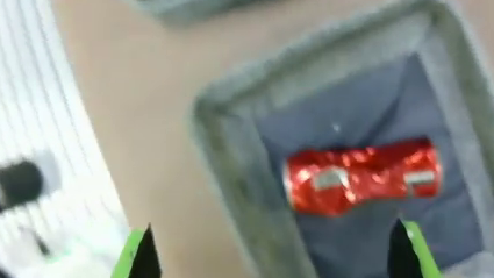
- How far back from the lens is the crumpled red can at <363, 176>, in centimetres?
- 32.5 cm
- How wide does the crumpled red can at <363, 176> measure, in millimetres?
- 46 mm
